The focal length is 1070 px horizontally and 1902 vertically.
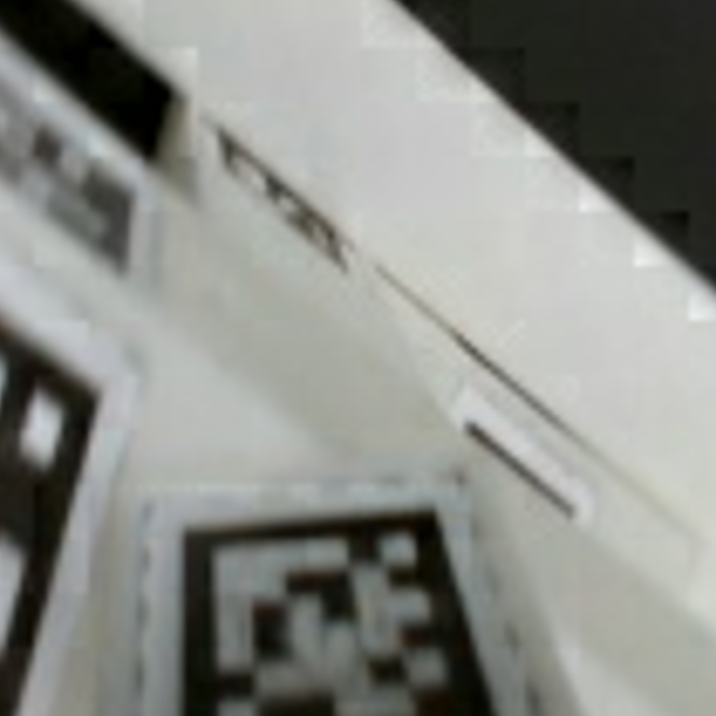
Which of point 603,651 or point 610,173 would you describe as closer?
point 603,651

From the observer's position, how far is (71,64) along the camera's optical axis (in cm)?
17.5

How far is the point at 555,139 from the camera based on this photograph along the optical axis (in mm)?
193

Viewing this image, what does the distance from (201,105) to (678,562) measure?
0.086 m

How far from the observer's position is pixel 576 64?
0.191 m

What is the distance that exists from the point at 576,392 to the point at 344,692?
0.107 meters

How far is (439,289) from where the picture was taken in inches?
6.38

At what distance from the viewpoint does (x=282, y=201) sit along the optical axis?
153 mm

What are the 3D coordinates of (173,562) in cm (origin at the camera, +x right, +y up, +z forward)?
(-1.3, -0.8, 7.6)

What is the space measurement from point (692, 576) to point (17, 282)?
126 millimetres

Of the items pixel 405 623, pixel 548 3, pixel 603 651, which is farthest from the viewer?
pixel 548 3

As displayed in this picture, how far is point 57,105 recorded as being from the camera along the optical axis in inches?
4.16

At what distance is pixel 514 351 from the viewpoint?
0.544 feet

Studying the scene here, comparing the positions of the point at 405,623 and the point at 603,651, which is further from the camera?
the point at 603,651

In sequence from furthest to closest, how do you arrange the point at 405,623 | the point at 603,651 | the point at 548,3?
the point at 548,3
the point at 603,651
the point at 405,623

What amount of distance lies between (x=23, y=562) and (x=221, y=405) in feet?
0.058

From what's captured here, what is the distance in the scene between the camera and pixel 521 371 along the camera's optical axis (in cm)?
16.7

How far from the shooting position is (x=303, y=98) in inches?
6.02

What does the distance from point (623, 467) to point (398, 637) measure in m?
0.108

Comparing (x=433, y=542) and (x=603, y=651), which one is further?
(x=603, y=651)

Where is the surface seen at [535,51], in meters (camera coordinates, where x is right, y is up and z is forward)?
(0.031, 0.030, 0.190)

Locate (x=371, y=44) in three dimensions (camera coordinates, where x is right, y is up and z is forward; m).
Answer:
(0.002, 0.025, 0.154)
